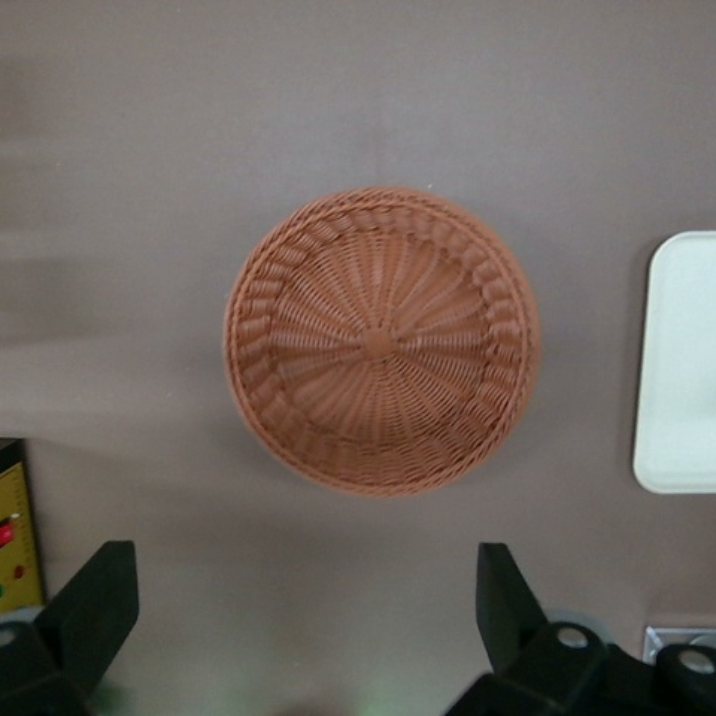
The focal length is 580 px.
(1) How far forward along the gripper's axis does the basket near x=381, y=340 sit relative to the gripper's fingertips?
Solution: 0.425 m from the fingertips.
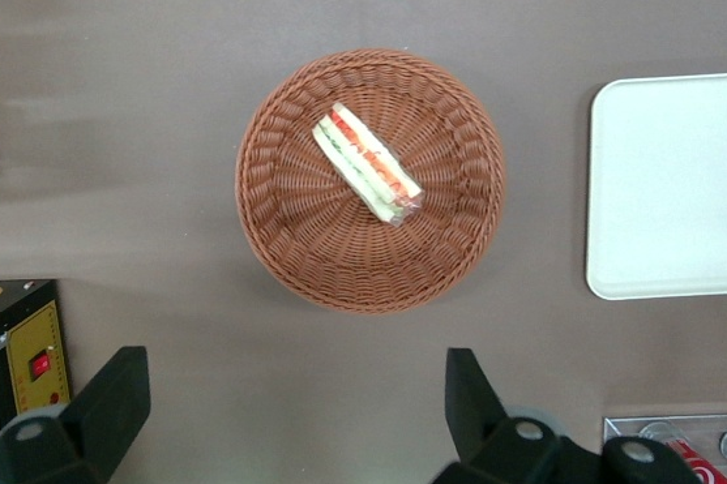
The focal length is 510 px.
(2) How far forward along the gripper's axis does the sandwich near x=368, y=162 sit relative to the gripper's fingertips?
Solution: 0.351 m from the fingertips.
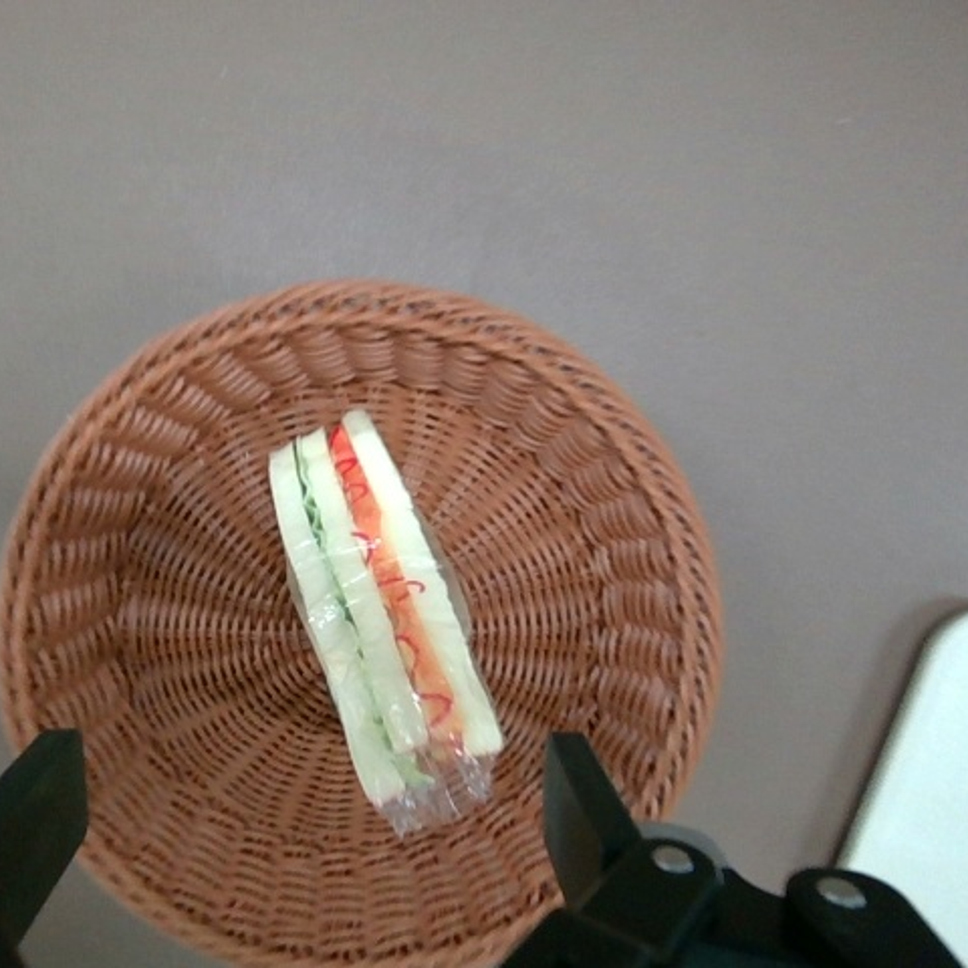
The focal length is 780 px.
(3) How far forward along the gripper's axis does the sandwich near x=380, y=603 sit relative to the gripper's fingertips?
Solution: 0.105 m from the fingertips.
